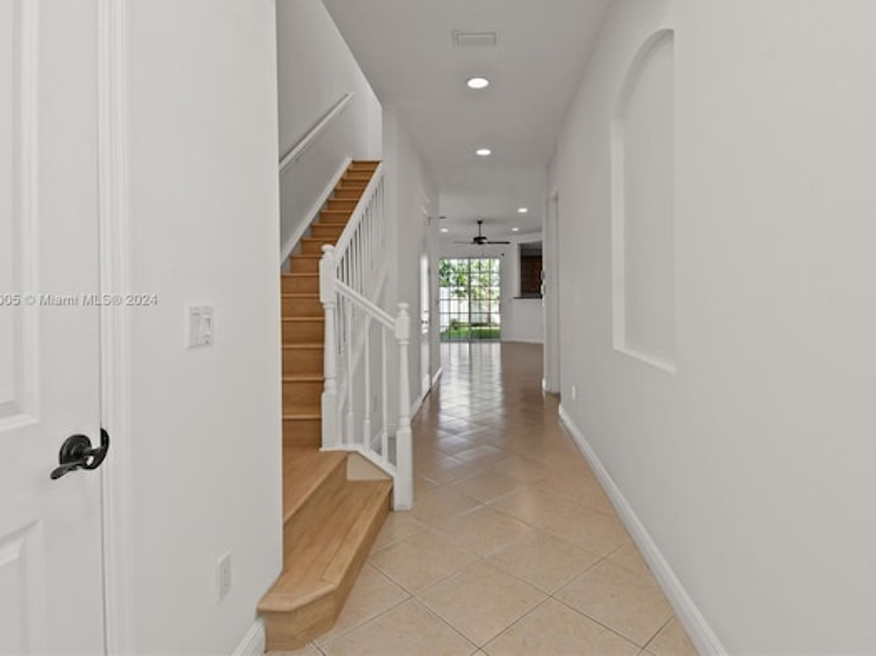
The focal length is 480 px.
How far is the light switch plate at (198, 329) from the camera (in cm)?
129.9
